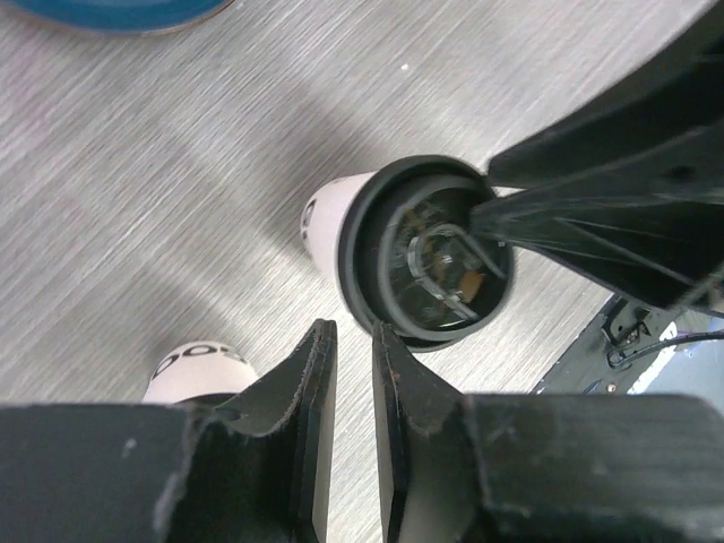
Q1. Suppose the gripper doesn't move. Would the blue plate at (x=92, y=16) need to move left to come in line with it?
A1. Nope

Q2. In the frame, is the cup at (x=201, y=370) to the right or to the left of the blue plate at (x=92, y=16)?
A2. Right

